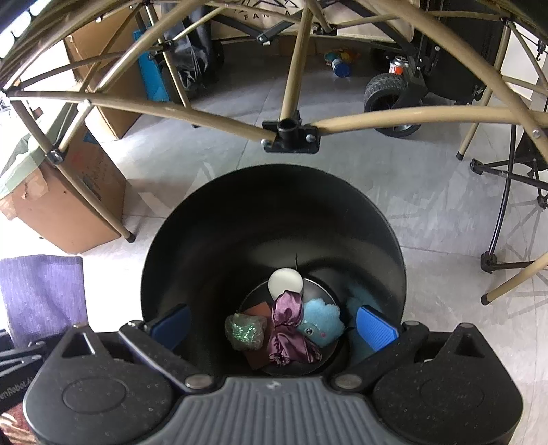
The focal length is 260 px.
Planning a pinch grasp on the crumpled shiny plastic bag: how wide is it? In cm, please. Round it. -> Around 6 centimetres across.
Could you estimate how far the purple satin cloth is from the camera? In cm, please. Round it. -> 37 centimetres from the camera.
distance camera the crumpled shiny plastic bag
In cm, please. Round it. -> 35 centimetres, roughly.
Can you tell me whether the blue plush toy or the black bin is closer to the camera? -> The closer one is the black bin.
